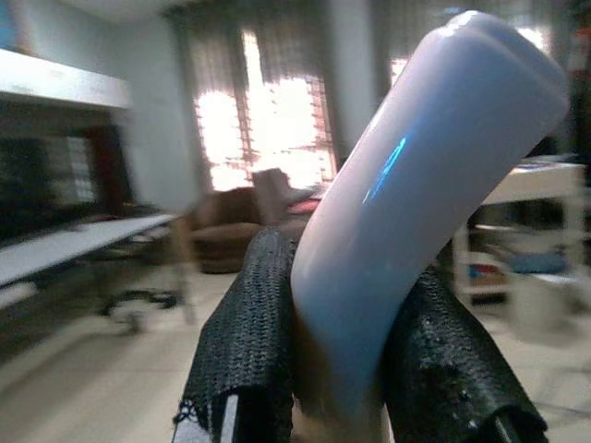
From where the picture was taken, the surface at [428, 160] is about 0.064 metres away.
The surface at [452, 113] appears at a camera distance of 0.064 metres.
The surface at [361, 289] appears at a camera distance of 0.064 metres.
